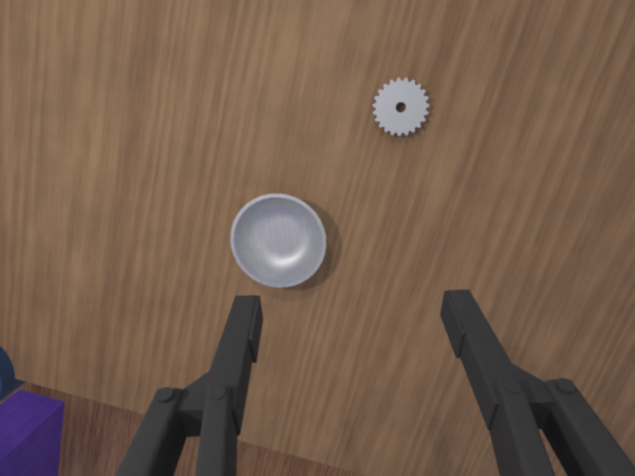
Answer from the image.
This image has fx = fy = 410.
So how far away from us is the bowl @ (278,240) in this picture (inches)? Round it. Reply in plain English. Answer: Seen from the camera, the bowl @ (278,240) lies at a depth of 15 inches.
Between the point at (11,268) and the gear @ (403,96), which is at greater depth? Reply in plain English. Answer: Comparing how far the point at (11,268) and the gear @ (403,96) are from the camera, the farther is the point at (11,268).
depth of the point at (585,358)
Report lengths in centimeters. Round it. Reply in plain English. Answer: The point at (585,358) lies at roughly 39 centimeters from the camera.
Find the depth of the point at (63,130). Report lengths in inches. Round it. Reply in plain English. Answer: The point at (63,130) is at a depth of 15 inches.
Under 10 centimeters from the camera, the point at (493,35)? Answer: No
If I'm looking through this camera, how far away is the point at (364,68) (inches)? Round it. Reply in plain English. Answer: Relative to the camera, the point at (364,68) sits at a depth of 13 inches.
